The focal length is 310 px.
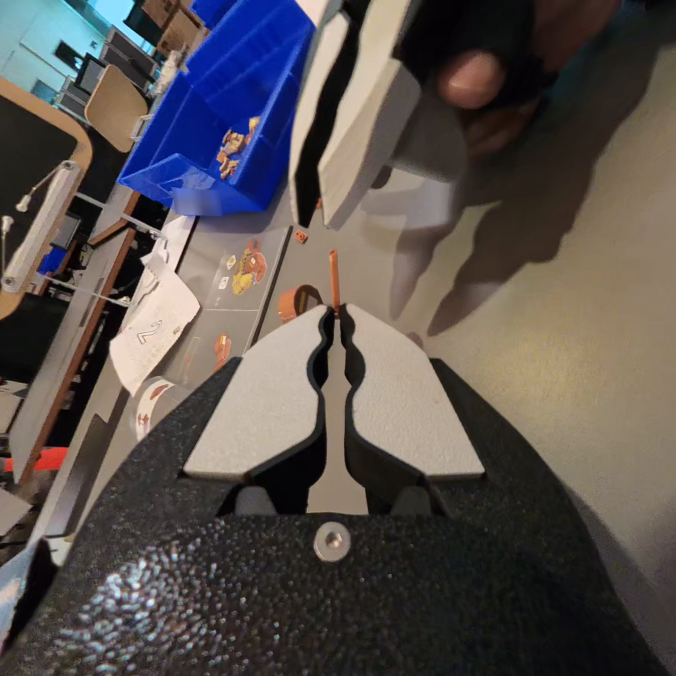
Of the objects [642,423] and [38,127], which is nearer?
[642,423]

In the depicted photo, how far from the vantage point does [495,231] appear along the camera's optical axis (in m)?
0.173

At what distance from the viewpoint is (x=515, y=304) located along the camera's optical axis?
154mm

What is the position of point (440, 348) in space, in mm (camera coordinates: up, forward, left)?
(-5, 171, -58)

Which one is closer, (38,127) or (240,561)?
(240,561)

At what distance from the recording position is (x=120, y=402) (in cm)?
45.5

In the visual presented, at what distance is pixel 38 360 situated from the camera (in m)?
2.083

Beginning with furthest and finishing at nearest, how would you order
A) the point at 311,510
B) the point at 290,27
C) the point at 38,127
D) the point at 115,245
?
the point at 115,245, the point at 38,127, the point at 290,27, the point at 311,510

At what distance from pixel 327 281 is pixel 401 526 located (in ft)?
0.701

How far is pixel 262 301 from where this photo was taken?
29.4 cm

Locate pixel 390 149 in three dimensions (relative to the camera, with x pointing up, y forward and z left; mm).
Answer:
(68, 108, -19)

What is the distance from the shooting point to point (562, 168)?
0.160 meters

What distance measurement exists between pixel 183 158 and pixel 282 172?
4.47 inches

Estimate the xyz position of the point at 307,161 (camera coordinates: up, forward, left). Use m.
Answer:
(0.080, 0.136, 0.014)

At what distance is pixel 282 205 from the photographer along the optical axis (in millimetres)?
336

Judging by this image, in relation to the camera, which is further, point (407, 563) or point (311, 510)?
point (311, 510)

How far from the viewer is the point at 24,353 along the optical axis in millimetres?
2034

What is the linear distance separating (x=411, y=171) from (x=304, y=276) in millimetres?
159

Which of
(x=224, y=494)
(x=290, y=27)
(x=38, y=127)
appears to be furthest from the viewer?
(x=38, y=127)

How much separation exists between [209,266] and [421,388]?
0.397 m

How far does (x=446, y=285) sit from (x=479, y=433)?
4.95 inches

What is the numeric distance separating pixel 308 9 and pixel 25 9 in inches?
286.91

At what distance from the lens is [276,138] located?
32.7cm
